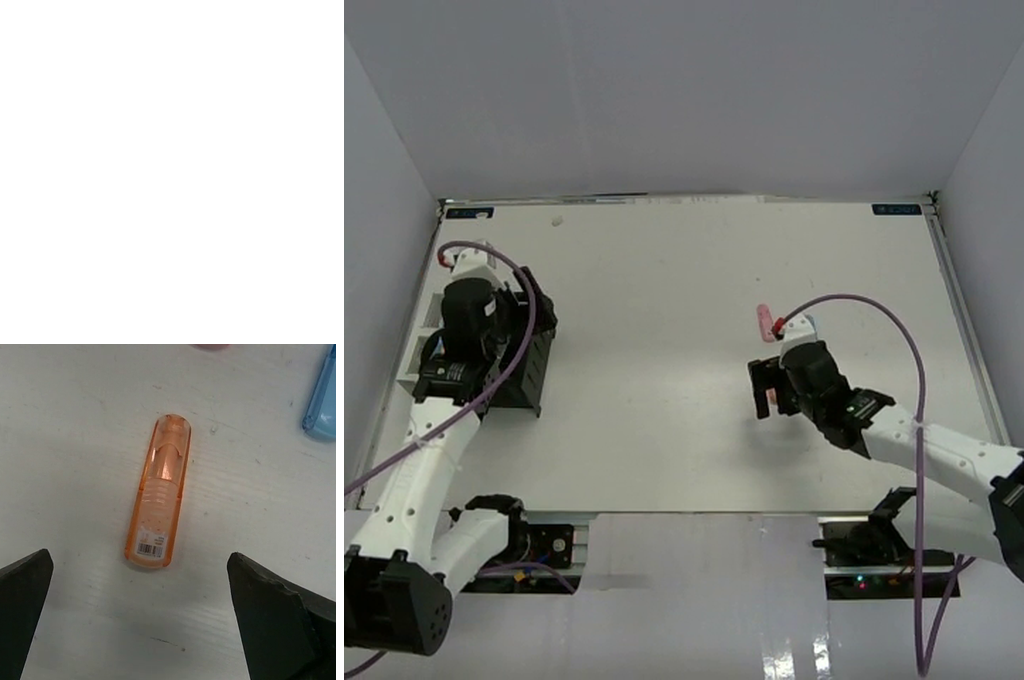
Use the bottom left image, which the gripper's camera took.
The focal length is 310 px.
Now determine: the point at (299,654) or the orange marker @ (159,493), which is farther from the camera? The orange marker @ (159,493) is further.
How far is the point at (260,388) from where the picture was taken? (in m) Its depth is about 0.184 meters.
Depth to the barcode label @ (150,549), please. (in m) It's 0.169 meters away.
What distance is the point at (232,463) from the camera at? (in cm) 18.4 centimeters, roughly.
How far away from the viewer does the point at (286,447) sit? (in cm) Estimated at 18.6 centimeters.
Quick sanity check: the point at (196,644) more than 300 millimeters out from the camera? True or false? False.
